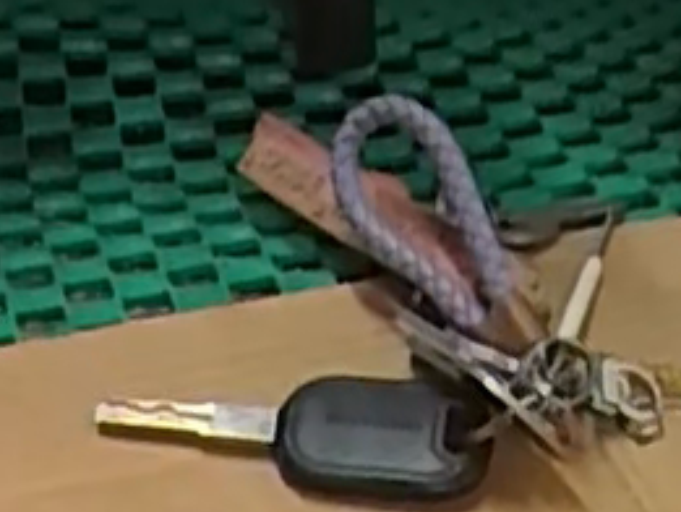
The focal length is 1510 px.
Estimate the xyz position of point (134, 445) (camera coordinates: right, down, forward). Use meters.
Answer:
(-0.042, 0.039, 0.308)

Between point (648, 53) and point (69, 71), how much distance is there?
0.575 ft

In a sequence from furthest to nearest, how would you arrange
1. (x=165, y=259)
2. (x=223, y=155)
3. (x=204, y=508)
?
(x=223, y=155)
(x=165, y=259)
(x=204, y=508)

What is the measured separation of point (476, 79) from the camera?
0.446 meters

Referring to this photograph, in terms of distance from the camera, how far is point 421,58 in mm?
451

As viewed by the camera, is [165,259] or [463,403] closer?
[463,403]

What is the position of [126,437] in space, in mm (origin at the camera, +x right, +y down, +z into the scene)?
(-44, 37, 309)

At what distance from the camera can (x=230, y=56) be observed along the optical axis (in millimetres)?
435

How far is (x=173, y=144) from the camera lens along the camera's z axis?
0.418m

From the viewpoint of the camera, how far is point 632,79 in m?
0.452

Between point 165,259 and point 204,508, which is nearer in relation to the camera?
point 204,508

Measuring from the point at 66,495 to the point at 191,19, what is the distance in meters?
0.192

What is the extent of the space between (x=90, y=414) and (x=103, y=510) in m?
0.026

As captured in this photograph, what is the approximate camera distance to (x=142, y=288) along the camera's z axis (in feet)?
1.198

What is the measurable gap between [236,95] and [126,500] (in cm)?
16.0

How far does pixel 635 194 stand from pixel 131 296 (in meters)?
0.135

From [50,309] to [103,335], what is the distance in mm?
32

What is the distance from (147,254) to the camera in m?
0.377

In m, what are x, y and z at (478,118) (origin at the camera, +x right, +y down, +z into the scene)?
(0.039, -0.039, 0.431)

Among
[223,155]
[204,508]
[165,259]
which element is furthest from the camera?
[223,155]

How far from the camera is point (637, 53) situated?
464 millimetres

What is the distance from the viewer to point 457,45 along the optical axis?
0.454m
